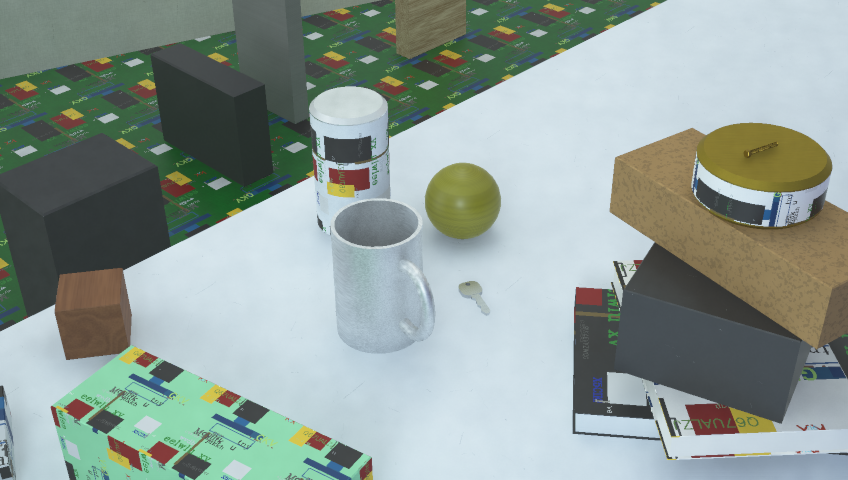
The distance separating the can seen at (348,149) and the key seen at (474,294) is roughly 159mm.
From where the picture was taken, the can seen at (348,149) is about 920mm away.
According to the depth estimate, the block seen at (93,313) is 827mm from the camera.
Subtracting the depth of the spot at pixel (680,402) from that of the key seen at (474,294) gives 164mm.
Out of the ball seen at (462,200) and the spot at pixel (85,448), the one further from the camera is the ball seen at (462,200).
